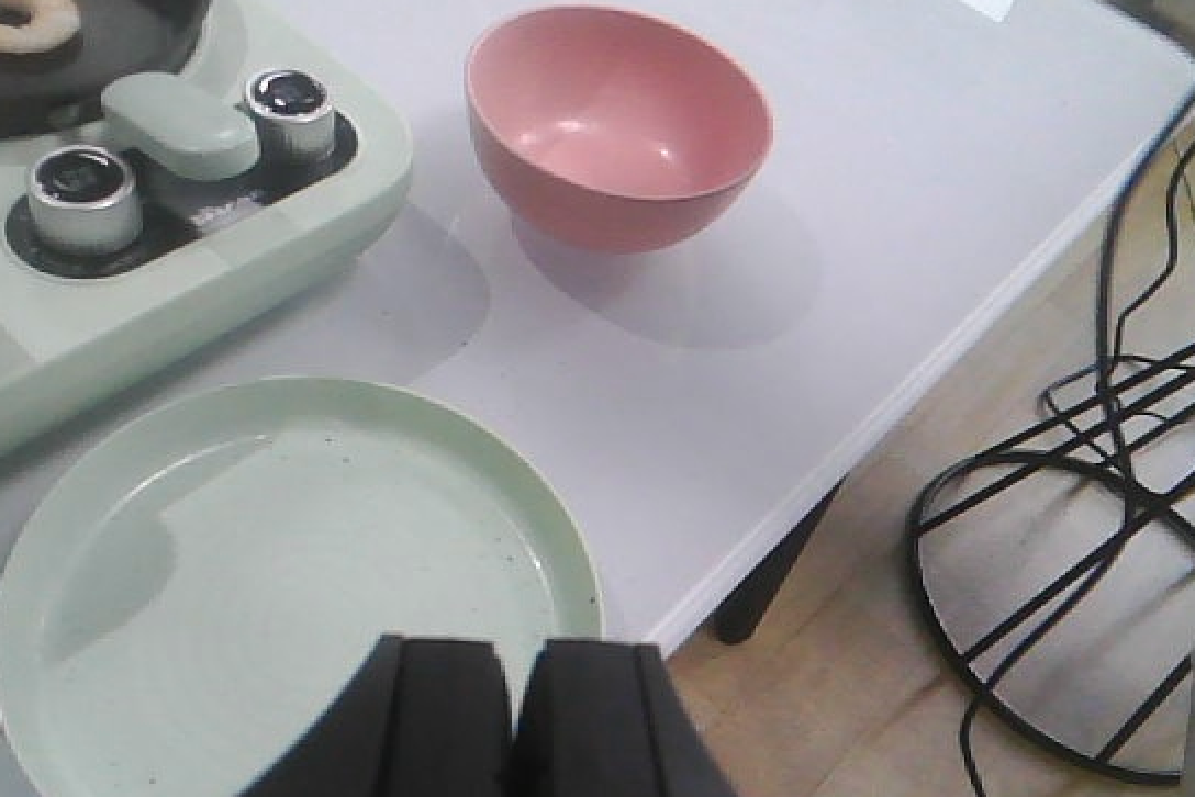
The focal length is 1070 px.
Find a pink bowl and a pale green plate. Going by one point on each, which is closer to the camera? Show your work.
Pink bowl: at (618, 130), depth ≈ 52.1 cm
Pale green plate: at (214, 569), depth ≈ 35.9 cm
Comparison: 35.9 < 52.1
Closer to the camera: pale green plate
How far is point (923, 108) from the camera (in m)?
0.61
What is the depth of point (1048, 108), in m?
0.63
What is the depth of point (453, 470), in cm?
39.7
